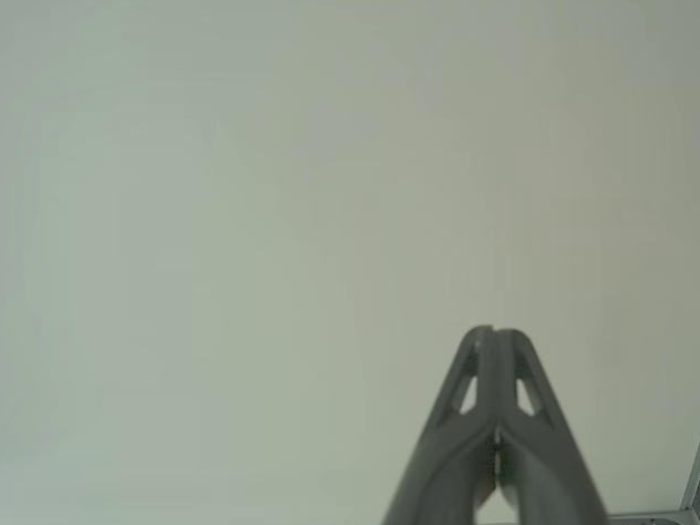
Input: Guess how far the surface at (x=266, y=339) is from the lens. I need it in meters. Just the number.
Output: 0.738
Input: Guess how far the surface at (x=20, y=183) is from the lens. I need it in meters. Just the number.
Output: 0.682
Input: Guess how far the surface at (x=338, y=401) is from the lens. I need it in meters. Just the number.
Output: 0.771
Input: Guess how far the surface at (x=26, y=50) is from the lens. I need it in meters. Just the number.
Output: 0.623
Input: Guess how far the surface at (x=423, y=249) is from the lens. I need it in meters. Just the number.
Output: 0.661
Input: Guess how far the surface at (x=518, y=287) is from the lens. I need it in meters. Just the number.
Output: 0.664
